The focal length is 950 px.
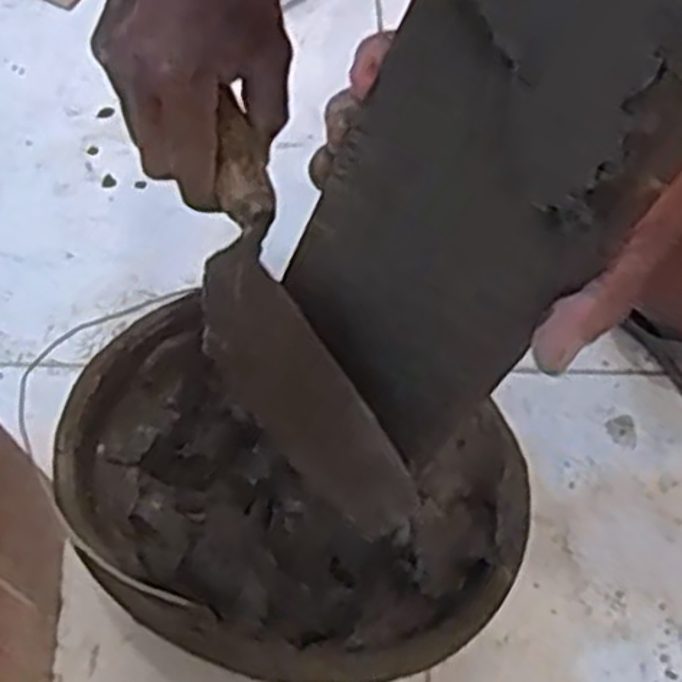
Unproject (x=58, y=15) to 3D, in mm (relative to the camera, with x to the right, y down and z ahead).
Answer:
(-309, -357, 1004)

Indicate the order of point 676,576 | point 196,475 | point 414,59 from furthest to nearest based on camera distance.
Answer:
point 676,576 → point 196,475 → point 414,59

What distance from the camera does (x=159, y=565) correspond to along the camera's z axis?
1.922 feet

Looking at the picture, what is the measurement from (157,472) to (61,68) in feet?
1.752

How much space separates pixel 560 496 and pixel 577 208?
53.8cm

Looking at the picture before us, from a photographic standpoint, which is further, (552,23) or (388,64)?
(388,64)

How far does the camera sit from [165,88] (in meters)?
0.434

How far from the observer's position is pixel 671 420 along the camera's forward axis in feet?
2.812

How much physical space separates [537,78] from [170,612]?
14.43 inches

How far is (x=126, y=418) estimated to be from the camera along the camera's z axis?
640 mm

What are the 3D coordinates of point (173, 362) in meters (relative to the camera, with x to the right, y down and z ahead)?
(-0.120, 0.015, 0.668)

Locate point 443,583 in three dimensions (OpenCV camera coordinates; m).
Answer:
(0.063, 0.152, 0.611)

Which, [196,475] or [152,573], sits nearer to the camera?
[152,573]

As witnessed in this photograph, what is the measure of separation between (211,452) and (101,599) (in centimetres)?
16.3

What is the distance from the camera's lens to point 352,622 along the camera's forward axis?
605mm

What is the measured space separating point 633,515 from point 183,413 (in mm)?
390

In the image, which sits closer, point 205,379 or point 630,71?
point 630,71

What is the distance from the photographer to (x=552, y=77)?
29.5 cm

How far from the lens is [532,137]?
30.9 cm

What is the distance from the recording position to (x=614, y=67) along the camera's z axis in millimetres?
287

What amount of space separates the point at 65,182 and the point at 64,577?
1.290ft

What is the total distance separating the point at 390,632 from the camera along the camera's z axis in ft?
1.872

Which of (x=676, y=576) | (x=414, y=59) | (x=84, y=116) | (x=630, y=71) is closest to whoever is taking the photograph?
(x=630, y=71)
